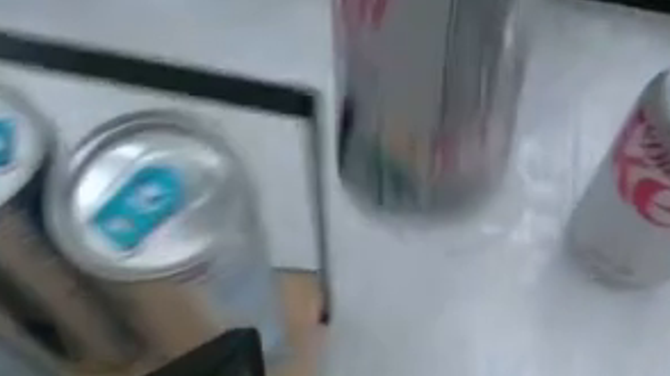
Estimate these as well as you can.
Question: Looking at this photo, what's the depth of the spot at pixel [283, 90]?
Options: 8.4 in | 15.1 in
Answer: 8.4 in

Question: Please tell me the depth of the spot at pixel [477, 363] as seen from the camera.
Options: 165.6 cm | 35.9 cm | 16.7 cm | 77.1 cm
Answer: 35.9 cm

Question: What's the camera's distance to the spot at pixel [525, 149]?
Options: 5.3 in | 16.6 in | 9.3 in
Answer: 16.6 in

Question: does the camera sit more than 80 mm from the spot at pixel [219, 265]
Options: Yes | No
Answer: Yes

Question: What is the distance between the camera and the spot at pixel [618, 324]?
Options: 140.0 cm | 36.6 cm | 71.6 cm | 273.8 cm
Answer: 36.6 cm

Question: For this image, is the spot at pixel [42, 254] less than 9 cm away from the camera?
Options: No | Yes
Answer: No

